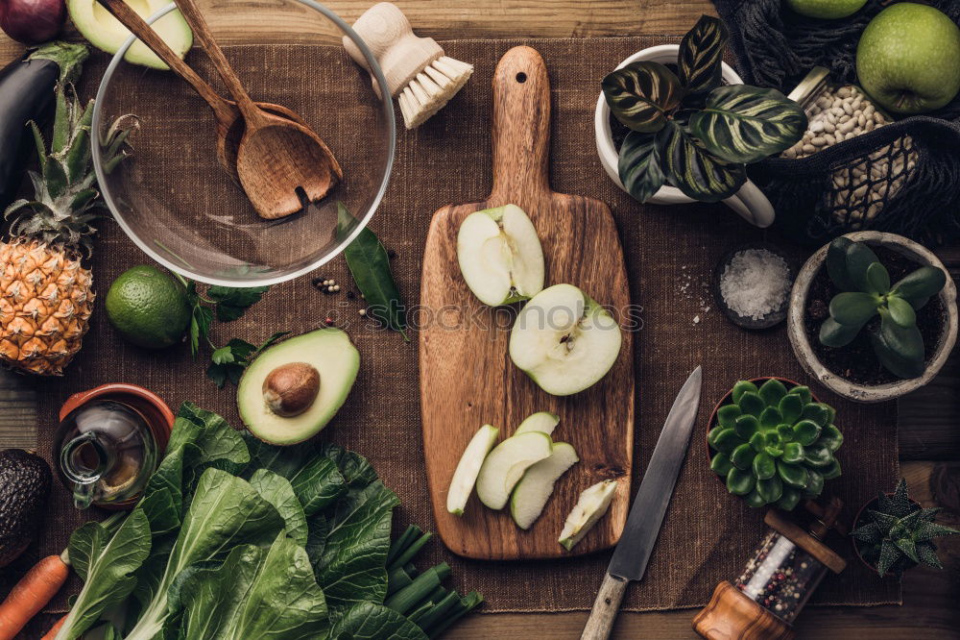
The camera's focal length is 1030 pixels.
width of the lime at 148,307 in scene (mm)	52
the white ceramic pot at 666,192 aperture needed (mm)	106
length (the avocado half with pit at 298,385) (mm)	92
